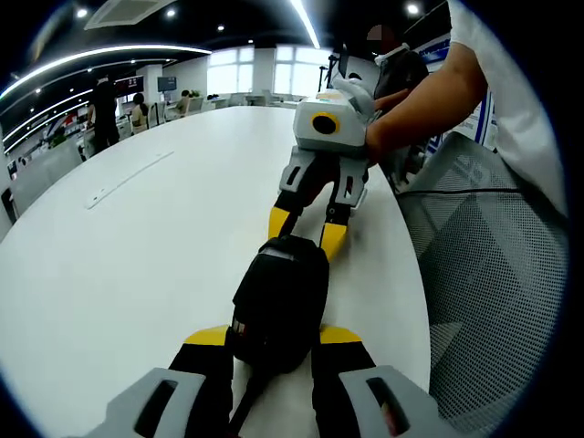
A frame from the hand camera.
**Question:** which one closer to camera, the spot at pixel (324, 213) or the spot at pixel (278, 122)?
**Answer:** spot at pixel (324, 213)

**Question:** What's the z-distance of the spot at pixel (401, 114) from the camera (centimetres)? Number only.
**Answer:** 21.9

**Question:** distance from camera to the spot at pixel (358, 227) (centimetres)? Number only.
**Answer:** 26.0

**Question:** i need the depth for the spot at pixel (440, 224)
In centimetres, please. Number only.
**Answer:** 23.1

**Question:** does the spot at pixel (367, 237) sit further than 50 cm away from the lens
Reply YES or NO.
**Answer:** NO

